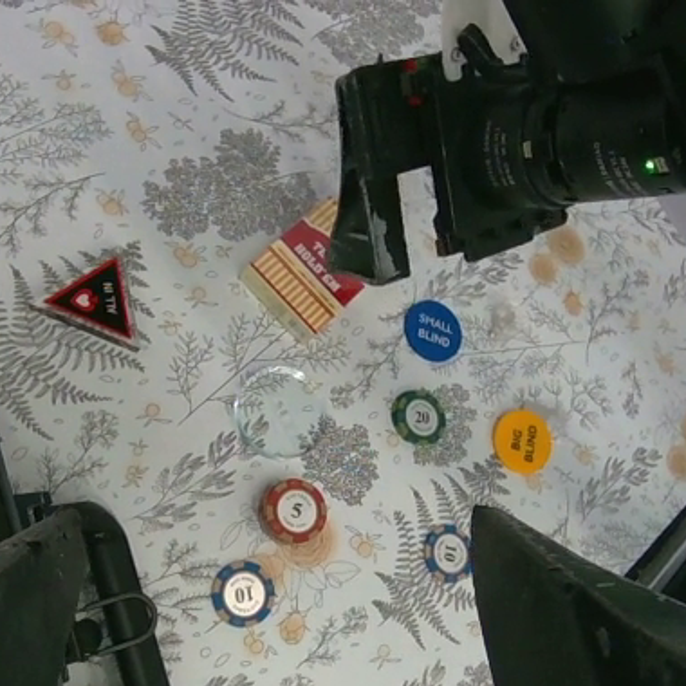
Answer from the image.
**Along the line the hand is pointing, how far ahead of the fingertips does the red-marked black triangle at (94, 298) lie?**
10.5in.

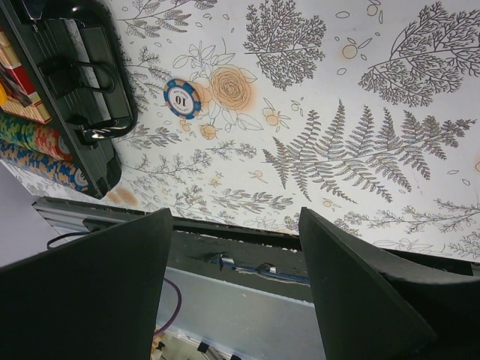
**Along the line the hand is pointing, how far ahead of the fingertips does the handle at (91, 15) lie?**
7.0in.

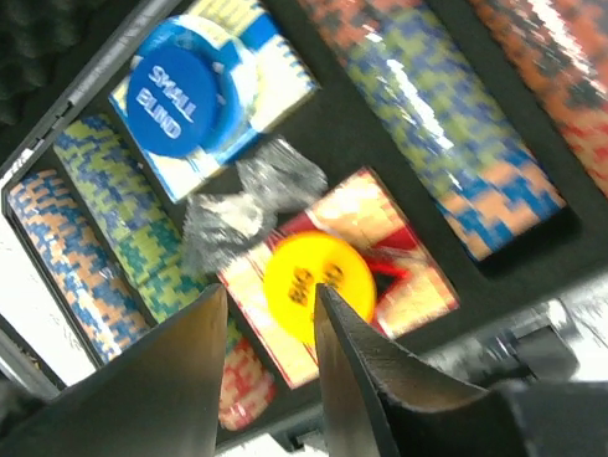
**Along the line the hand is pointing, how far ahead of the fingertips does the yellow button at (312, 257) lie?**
1.6in.

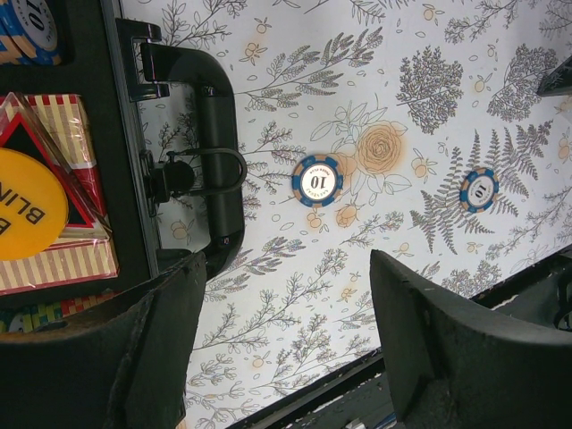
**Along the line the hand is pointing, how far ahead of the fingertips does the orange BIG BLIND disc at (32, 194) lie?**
0.8in.

